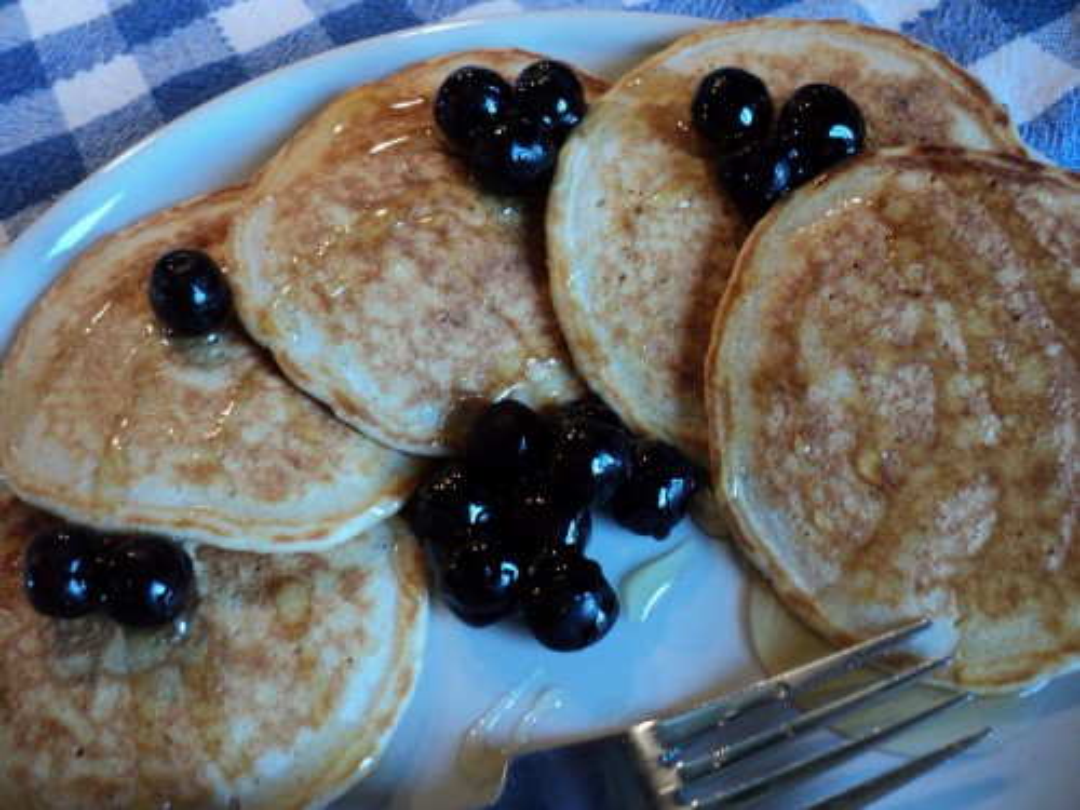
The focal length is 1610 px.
Let me know the length of the fork tine at (772, 692).
(a) 0.08 metres
(b) 0.12 metres
(c) 0.20 metres
(d) 0.05 metres
d
How long is the syrup drip on plate at (497, 746) physically?
(a) 0.02 metres
(b) 0.03 metres
a
Is the width of the cluster of berries at (543, 515) above 0.1 metres?
(a) No
(b) Yes
a
The cluster of berries at (543, 515) is how far from the camera?
(a) 0.03 metres
(b) 0.06 metres
(c) 0.27 metres
(d) 0.12 metres
c
